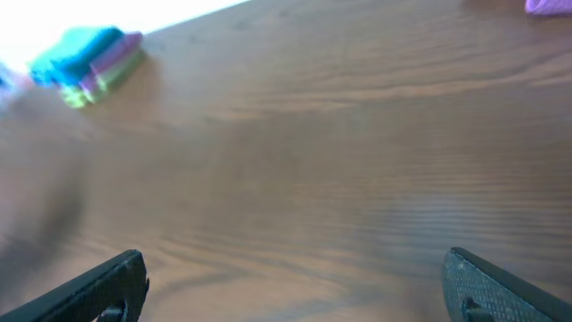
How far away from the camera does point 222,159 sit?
337 mm

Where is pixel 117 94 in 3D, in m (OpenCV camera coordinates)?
(-0.306, -0.120, 0.557)

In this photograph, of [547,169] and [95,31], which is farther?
[95,31]

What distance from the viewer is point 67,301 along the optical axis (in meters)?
0.064

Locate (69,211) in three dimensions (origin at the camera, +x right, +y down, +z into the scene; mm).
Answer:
(-278, 66, 393)

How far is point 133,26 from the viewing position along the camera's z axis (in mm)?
741

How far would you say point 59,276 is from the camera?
32.6cm

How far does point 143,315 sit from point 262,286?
111mm

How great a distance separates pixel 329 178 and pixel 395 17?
0.788 ft

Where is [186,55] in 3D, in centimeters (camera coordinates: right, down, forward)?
(-17.7, -18.8, 54.6)

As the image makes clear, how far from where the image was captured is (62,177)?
454 millimetres

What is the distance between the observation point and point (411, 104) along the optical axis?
0.282m

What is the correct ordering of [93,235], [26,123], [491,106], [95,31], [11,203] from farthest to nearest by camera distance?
[26,123] → [95,31] → [11,203] → [93,235] → [491,106]

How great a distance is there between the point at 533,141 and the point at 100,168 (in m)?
0.487

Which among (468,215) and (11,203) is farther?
(11,203)

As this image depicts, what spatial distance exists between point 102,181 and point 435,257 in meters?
0.401

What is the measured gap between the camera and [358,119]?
0.296 metres

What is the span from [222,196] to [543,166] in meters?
0.260

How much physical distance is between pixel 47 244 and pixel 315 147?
344mm

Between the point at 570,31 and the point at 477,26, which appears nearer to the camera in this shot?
the point at 570,31

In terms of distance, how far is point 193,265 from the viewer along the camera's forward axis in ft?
0.877

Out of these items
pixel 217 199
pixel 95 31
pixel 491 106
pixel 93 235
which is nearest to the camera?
pixel 491 106

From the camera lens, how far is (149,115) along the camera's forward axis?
46.3 cm
